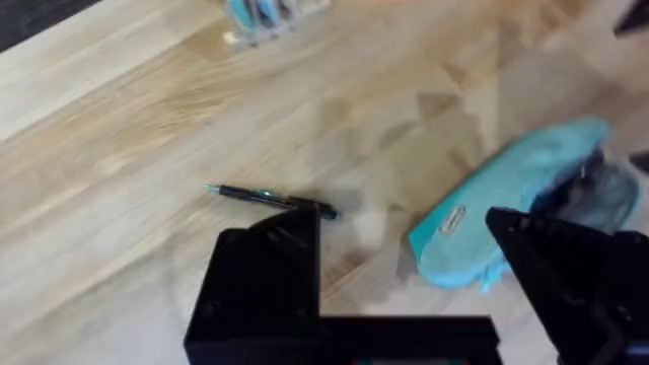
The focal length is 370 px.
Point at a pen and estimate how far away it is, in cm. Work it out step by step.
Location: (272, 199)
Edge pixels: (212, 185), (338, 213)
Size in the image = sqrt((338 - 212)^2 + (213 - 185)^2) = 129 px
True size ≈ 13.8 cm
Depth = focal length * true size / size in the image = 370 * 13.8 / 129 = 39.6 cm
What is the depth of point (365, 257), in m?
0.405
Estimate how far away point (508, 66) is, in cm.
45.1
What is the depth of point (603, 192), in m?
0.382
